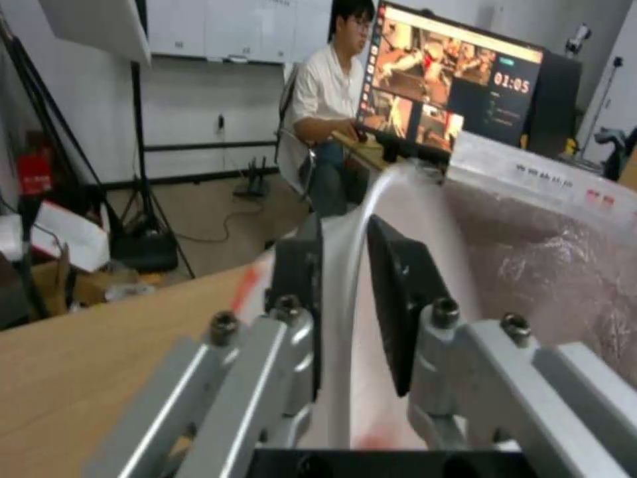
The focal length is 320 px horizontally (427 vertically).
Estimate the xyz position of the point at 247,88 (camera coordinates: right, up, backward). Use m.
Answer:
(-0.625, 1.022, -2.865)

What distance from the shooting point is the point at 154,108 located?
8.169 ft

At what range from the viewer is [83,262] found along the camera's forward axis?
5.022 ft

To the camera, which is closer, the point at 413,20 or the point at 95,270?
the point at 413,20

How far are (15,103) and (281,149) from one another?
5.704ft

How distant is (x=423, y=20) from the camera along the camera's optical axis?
1187 mm

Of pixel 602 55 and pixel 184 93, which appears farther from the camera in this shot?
pixel 602 55

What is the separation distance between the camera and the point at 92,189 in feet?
7.471

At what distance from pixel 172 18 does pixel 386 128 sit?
1752 mm

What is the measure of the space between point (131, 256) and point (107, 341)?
4.782 feet

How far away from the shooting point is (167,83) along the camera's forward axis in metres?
2.479

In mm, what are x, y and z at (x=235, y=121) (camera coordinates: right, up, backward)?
(-739, 815, -2920)

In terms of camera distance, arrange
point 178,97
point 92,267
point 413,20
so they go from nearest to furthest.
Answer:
point 413,20 < point 92,267 < point 178,97

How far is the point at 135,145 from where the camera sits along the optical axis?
8.376ft

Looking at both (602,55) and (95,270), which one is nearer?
(95,270)

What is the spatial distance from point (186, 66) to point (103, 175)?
91.3cm

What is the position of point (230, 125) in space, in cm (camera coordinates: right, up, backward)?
(-78.1, 78.7, -289.8)

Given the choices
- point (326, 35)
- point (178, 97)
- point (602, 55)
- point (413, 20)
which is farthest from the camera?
point (602, 55)

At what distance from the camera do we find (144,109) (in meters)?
2.451

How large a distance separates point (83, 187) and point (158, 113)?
671 mm

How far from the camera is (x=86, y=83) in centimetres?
224.2

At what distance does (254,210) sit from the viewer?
2727 mm

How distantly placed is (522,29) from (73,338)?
4.777m
